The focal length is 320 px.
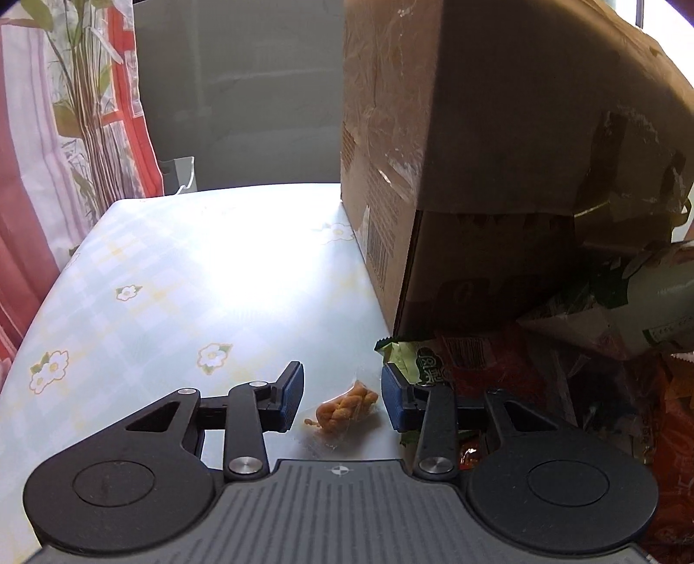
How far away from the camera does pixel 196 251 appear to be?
27.7 centimetres

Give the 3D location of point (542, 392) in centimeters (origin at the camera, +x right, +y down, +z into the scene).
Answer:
(12.5, 6.1, 16.7)

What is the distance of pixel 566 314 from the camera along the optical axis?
0.165 m

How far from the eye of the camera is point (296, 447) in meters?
0.155

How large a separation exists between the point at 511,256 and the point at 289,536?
0.575 ft

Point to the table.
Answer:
(182, 278)

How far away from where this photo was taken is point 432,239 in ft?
0.502

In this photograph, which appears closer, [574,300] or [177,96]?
[574,300]

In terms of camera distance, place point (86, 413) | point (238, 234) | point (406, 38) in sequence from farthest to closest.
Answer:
point (238, 234) → point (86, 413) → point (406, 38)

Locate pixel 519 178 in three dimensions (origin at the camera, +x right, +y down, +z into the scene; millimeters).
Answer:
(86, -55, 132)

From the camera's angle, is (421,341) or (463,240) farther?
(421,341)

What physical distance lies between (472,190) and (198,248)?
0.791 feet

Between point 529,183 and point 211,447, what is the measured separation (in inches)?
8.29

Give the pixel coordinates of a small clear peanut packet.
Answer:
[345,406]

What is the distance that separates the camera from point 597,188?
0.138 m

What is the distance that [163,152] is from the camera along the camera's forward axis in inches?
43.47

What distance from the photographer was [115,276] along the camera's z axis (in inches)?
9.74

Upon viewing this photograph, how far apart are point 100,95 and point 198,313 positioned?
42.8cm

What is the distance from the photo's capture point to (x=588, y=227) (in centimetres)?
15.2
